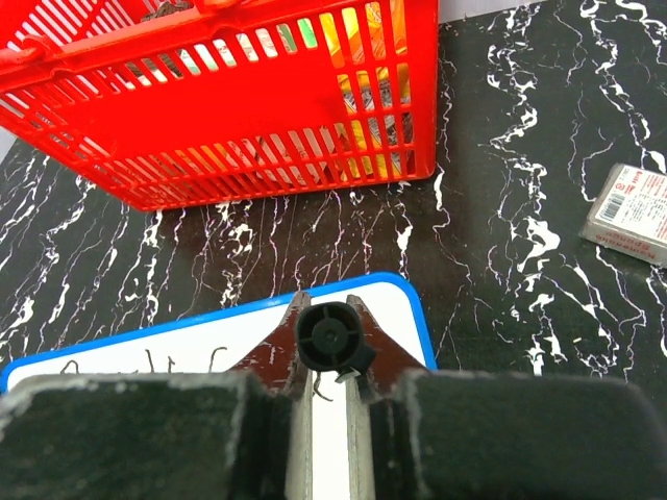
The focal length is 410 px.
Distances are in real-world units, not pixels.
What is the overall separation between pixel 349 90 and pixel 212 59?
10.8cm

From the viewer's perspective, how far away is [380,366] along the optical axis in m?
0.086

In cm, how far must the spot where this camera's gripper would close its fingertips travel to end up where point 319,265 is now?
27.3

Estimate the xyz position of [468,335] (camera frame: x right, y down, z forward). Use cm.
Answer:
(11.0, 6.9, 34.4)

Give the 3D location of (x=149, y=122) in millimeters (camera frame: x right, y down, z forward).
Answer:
(-169, -119, 365)

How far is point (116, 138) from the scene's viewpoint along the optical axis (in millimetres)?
388

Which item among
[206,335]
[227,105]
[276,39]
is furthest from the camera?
[227,105]

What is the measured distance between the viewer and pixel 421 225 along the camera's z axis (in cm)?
41.0

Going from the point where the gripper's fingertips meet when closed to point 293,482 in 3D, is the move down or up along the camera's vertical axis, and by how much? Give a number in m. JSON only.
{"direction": "down", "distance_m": 0.020}

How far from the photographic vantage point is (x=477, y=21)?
540 mm

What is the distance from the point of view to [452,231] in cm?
39.6

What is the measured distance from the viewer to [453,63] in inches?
20.20

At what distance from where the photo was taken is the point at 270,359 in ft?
0.289

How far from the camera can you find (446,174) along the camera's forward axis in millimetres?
431

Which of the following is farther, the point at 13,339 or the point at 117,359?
the point at 13,339

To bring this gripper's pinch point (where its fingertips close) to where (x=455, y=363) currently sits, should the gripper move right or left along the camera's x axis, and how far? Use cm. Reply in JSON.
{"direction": "right", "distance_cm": 9.9}

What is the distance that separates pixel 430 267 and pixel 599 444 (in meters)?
0.360

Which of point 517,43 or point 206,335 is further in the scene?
point 517,43

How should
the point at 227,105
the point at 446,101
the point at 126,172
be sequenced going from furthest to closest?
the point at 446,101 > the point at 126,172 > the point at 227,105

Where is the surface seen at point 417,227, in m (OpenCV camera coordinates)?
(0.080, -0.027, 0.410)

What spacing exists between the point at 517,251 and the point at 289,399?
1.153 ft

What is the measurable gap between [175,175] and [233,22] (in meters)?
0.225

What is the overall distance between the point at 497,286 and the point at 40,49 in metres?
0.400

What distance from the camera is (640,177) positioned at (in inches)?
13.27

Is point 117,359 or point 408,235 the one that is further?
point 408,235

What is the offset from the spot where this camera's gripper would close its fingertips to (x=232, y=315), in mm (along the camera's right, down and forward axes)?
(-62, 18, 100)

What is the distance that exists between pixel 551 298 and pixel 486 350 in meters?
0.071
